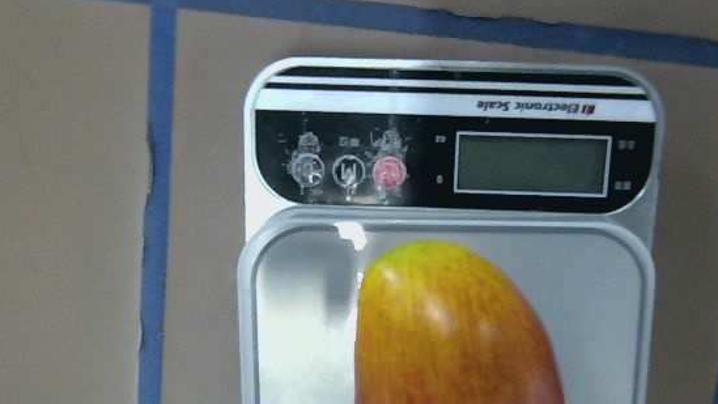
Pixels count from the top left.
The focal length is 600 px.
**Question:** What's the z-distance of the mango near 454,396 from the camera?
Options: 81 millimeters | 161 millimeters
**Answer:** 161 millimeters

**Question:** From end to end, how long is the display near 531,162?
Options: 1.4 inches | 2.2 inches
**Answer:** 2.2 inches

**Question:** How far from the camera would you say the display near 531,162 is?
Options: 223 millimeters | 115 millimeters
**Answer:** 223 millimeters

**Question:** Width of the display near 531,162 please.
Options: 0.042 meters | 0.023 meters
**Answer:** 0.023 meters

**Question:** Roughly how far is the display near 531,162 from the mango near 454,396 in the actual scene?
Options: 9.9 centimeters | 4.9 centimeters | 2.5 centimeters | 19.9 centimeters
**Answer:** 9.9 centimeters

